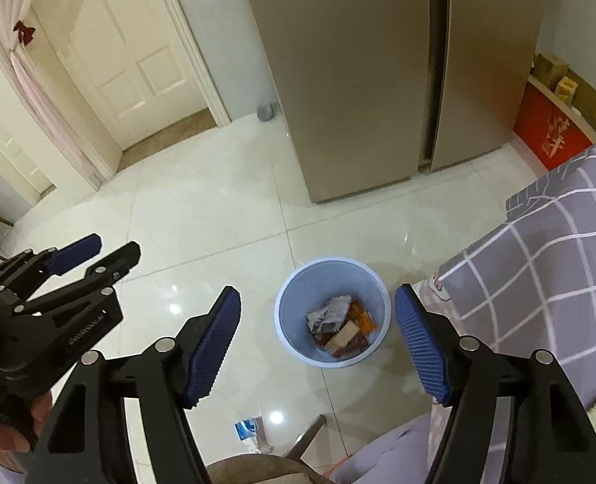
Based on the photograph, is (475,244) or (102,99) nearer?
(475,244)

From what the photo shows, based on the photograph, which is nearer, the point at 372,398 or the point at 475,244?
the point at 475,244

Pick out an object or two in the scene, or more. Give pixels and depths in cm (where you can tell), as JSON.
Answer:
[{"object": "chair leg", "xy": [305, 436], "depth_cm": 49.0}, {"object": "grey checked tablecloth", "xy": [588, 256]}]

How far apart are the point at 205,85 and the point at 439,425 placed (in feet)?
4.893

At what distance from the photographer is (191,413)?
740mm

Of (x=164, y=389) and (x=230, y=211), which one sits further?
(x=230, y=211)

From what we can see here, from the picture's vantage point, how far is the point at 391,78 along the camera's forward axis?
592 mm

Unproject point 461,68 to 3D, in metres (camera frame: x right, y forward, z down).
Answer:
(0.454, 0.570, -0.482)

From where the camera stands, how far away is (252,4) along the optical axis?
391mm

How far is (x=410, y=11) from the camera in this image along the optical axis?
42.6 centimetres

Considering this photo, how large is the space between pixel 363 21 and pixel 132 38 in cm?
135.4

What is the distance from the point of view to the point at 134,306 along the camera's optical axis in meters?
0.984

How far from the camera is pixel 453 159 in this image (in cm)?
91.1

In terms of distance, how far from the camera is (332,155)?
0.801m

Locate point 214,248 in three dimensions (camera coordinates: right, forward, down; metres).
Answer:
(-0.315, 1.025, 0.028)

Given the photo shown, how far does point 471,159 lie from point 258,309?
1.007 metres

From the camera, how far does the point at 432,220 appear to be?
0.877 metres

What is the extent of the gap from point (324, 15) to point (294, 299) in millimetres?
649
